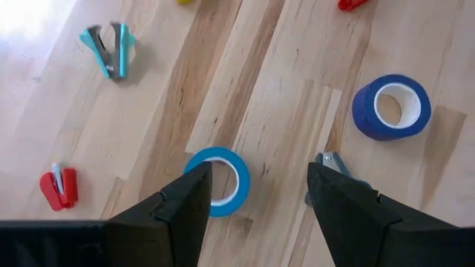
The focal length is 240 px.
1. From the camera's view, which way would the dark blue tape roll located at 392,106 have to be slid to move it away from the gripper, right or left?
Right.
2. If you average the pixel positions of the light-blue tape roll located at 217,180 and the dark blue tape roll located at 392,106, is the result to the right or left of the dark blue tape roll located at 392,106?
Left.
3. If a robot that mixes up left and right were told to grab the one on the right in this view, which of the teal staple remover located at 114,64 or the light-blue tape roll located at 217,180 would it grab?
The teal staple remover.
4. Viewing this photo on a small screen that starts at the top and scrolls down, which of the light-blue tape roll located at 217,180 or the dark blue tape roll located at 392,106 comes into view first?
The dark blue tape roll.
